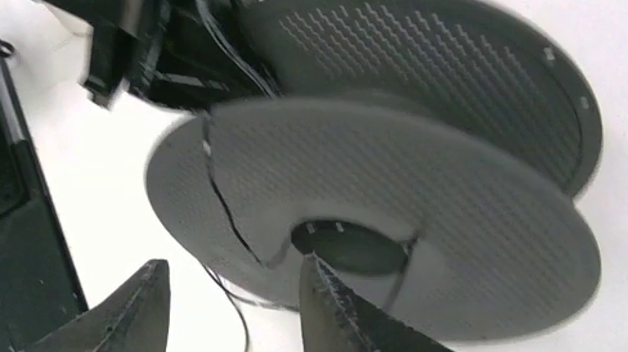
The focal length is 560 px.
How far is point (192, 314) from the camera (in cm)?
38.7
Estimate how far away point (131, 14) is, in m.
0.220
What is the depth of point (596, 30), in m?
0.375
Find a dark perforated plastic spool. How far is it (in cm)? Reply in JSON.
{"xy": [407, 39], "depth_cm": 21.9}
